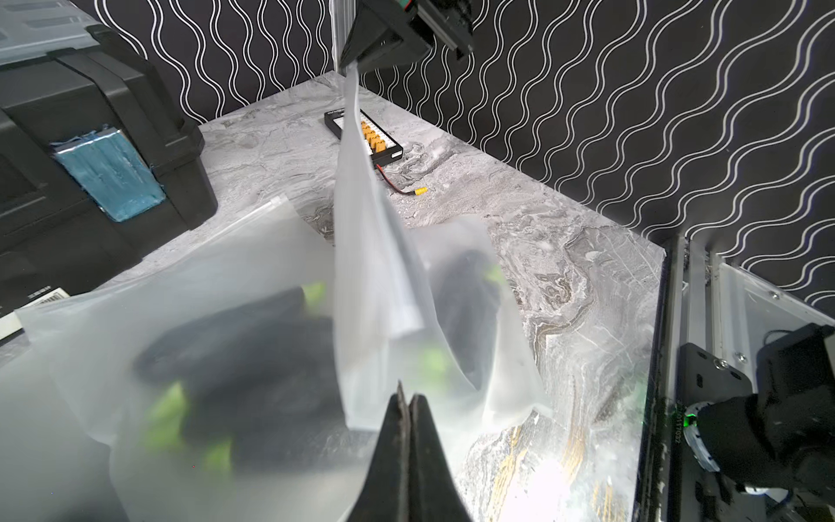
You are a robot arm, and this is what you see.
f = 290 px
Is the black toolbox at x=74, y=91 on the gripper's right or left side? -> left
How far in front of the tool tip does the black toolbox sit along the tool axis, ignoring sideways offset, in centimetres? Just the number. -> 17.6
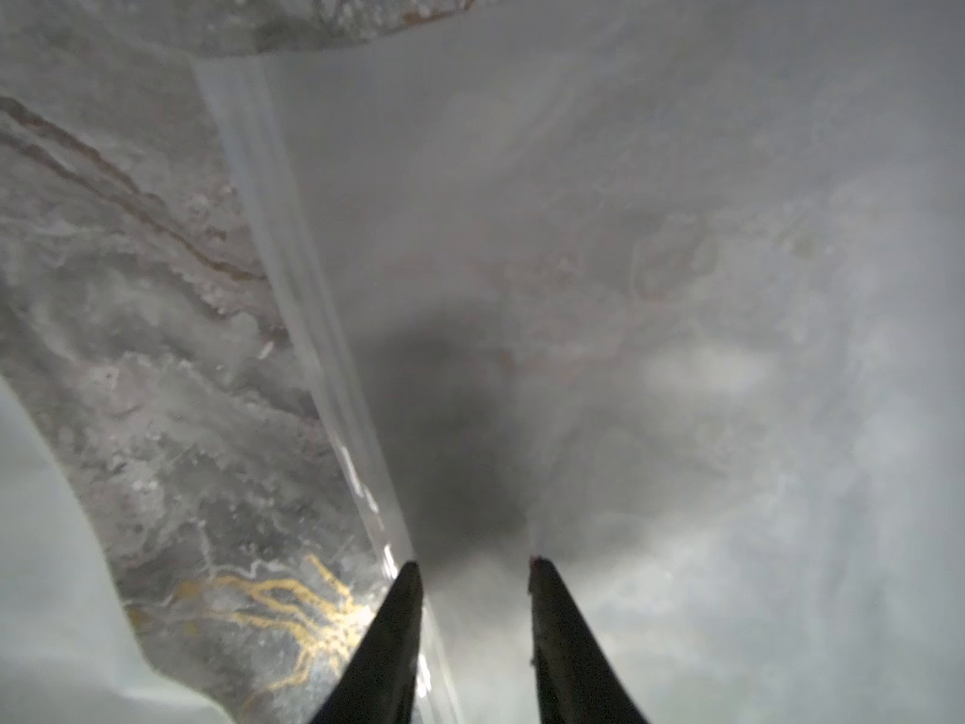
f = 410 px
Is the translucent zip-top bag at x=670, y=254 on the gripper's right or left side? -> right
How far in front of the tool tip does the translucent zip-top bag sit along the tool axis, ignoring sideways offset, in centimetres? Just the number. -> 3.2
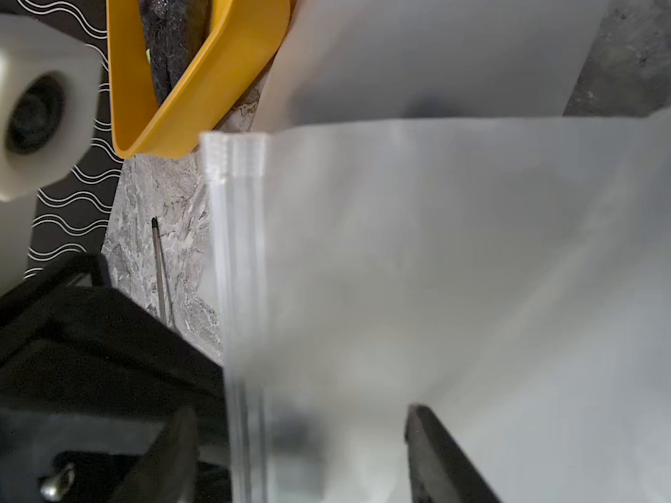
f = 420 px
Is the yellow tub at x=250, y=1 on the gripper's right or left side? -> left
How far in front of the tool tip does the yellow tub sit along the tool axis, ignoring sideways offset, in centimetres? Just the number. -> 29.0
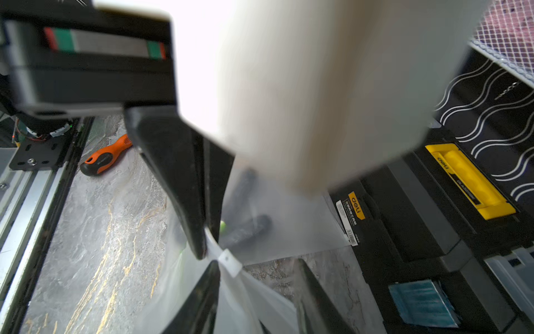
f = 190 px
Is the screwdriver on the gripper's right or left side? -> left
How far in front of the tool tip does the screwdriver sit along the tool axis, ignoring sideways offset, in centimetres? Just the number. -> 25.3
